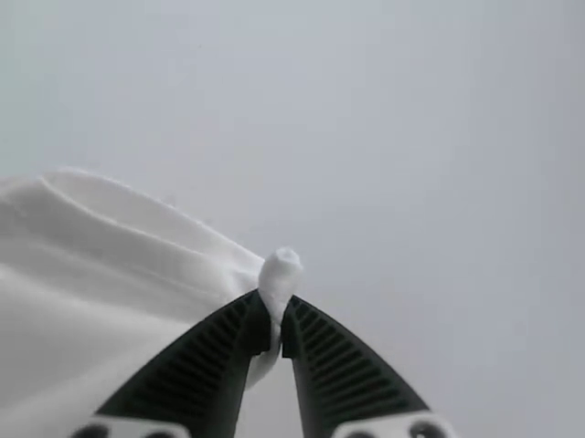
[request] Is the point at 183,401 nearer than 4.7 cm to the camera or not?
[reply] No.
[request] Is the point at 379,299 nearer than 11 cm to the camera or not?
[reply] No.
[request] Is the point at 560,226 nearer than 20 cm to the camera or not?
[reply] No.
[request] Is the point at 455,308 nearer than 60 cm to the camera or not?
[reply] Yes.
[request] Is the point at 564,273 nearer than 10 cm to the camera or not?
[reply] No.
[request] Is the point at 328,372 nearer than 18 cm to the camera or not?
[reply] Yes.
